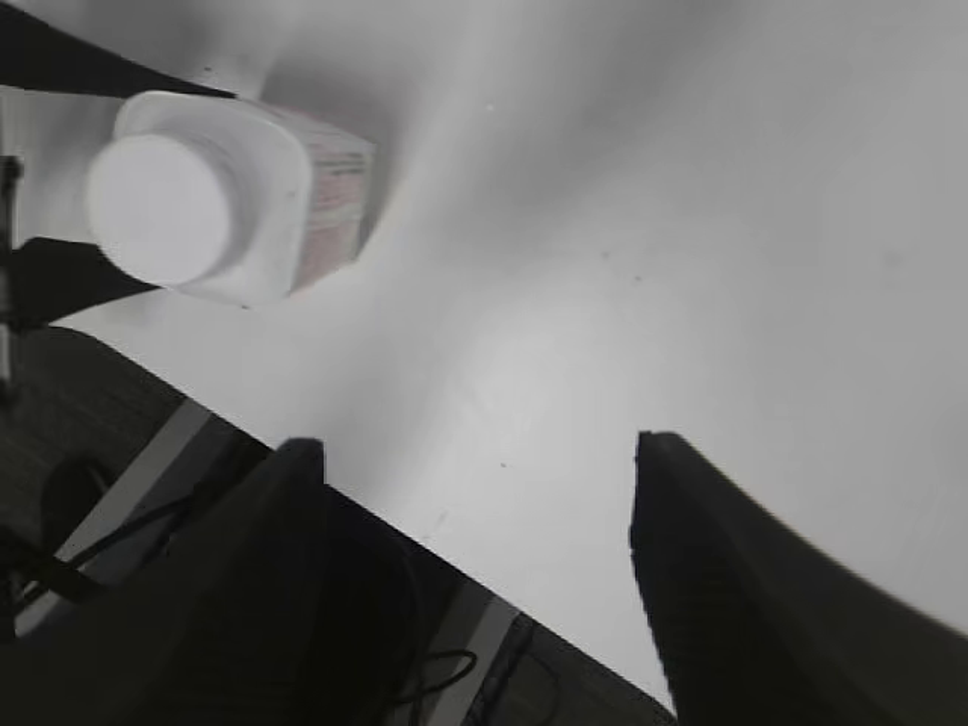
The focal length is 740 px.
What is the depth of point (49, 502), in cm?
124.8
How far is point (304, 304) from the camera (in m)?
0.321
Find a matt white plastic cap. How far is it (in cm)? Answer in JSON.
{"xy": [162, 203], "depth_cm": 18.7}
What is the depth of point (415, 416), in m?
0.325
